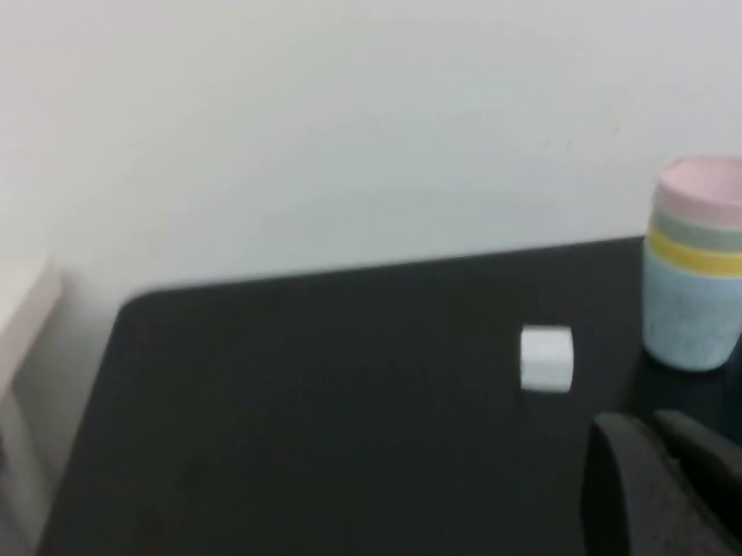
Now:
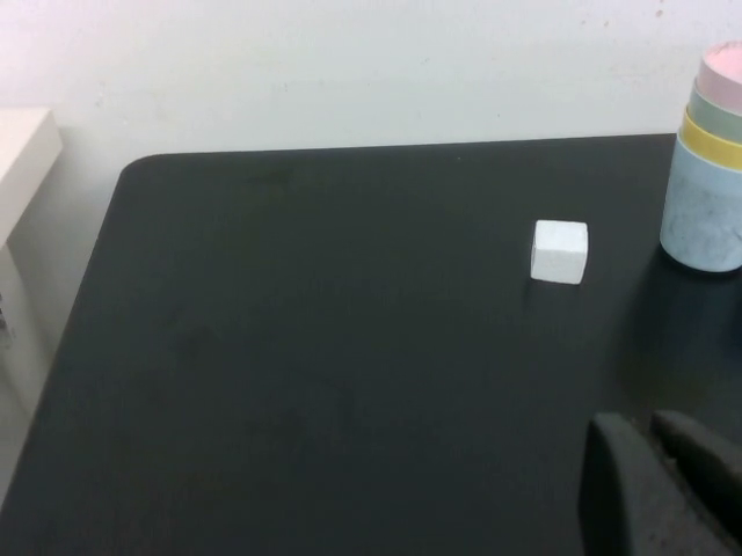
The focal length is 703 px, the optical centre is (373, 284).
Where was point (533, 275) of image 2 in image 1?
[523, 385]
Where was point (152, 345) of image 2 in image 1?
[152, 484]
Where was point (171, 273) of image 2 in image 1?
[169, 407]
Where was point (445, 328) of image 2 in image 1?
[441, 446]
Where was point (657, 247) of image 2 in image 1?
[641, 349]
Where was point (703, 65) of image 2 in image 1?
[660, 181]
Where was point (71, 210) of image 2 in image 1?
[70, 345]
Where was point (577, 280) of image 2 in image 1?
[567, 388]
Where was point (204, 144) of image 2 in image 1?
[199, 273]
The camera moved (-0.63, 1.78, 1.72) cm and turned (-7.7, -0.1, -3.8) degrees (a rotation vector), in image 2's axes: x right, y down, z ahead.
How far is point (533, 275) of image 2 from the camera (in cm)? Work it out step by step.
In image 1: (523, 385)
Lens distortion: small
Corrected for the turn = (523, 385) rotated by (7.7, 0.1, 3.8) degrees = (519, 300)
Disparity in y = 300 - 275 = 25 px
Pixels from centre = 300 - 284 = 16 px
Depth = (focal length × move down - pixels from centre × move ahead) / disparity = (703 × 1.78 - 16 × 1.72) / 25 = (1251.34 - 27.52) / 25 = 1223.82 / 25 = 49.0 cm
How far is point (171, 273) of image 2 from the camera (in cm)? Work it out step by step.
In image 1: (169, 407)
Lens distortion: small
Corrected for the turn = (169, 407) rotated by (7.7, 0.1, 3.8) degrees = (168, 298)
Disparity in y = 298 - 273 = 25 px
Pixels from centre = 298 - 284 = 14 px
Depth = (focal length × move down - pixels from centre × move ahead) / disparity = (703 × 1.78 - 14 × 1.72) / 25 = (1251.34 - 24.08) / 25 = 1227.26 / 25 = 49.1 cm
